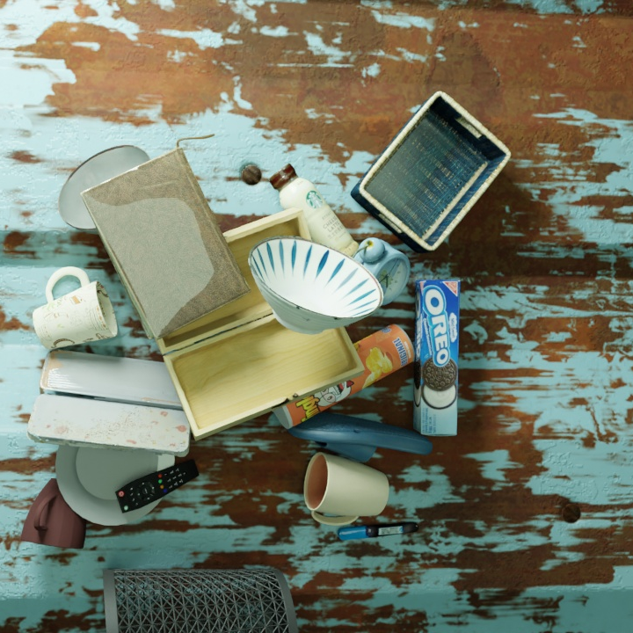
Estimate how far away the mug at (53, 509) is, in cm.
111.8
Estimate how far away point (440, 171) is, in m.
1.125
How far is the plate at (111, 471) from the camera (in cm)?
114.3
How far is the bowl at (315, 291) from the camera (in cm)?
102.9
